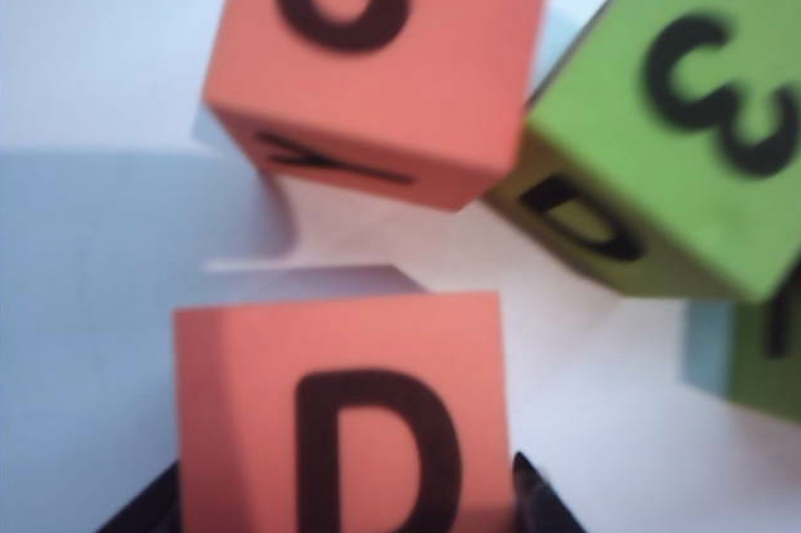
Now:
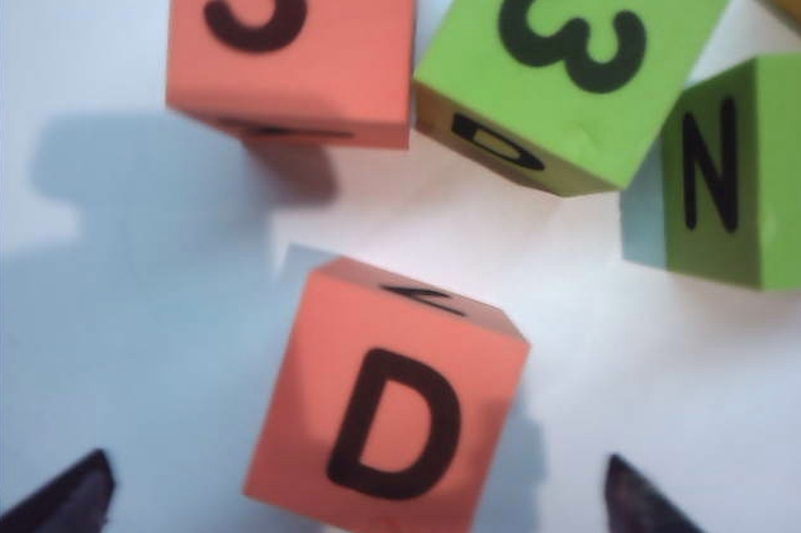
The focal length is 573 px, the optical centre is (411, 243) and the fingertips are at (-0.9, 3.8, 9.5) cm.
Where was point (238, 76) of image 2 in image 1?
[304, 78]
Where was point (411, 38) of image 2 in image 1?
[530, 70]
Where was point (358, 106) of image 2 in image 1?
[449, 141]
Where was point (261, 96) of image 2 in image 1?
[330, 109]
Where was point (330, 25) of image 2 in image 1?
[434, 37]
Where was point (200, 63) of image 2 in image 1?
[258, 53]
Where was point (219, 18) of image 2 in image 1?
[296, 0]
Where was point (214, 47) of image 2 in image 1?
[281, 35]
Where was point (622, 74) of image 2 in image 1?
[772, 164]
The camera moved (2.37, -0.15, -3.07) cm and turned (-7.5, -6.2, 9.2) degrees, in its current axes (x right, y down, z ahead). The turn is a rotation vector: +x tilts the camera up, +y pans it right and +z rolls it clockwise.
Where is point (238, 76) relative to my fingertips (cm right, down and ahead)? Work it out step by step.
Same point in image 1: (304, 78)
Lens distortion: small
Without the rotation = (304, 78) rotated by (7.5, 6.2, -9.2) degrees = (332, 12)
Shift in x = 332 − 238 = 94 px
Pixels from centre = 332 − 411 = -79 px
Depth = (focal length × move right − pixels from centre × move ahead) / shift = (573 × 2.37 − (-79) × (-3.07)) / 94 = (1358.01 − 242.53) / 94 = 1115.48 / 94 = 11.9 cm
Right of the camera = (x − centre x) × depth / focal length = (238 − 411) × 11.9 / 573 = -3.6 cm
Down from the camera = (y − centre y) × depth / focal length = (76 − 243) × 11.9 / 573 = -3.5 cm
From the fingertips = (right, down, depth) − fingertips = (-3.6, -3.5, 11.9) − (-0.9, 3.8, 9.5) = (-2.7, -7.3, 2.4) cm
Would the fingertips close on that exact spot? no
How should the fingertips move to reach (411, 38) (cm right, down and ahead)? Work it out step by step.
Same point in image 1: (530, 70)
Lens distortion: small
Without the rotation = (530, 70) rotated by (7.5, 6.2, -9.2) degrees = (566, -45)
Shift in x = 566 − 411 = 155 px
Pixels from centre = 566 − 411 = 155 px
Depth = (focal length × move right − pixels from centre × move ahead) / shift = (573 × 2.37 − 155 × (-3.07)) / 155 = (1358.01 − (-475.85)) / 155 = 1833.86 / 155 = 11.8 cm
Right of the camera = (x − centre x) × depth / focal length = (411 − 411) × 11.8 / 573 = 0.0 cm
Down from the camera = (y − centre y) × depth / focal length = (38 − 243) × 11.8 / 573 = -4.2 cm
From the fingertips = (right, down, depth) − fingertips = (0.0, -4.2, 11.8) − (-0.9, 3.8, 9.5) = (0.9, -8.0, 2.3) cm
Would the fingertips close on that exact spot? no
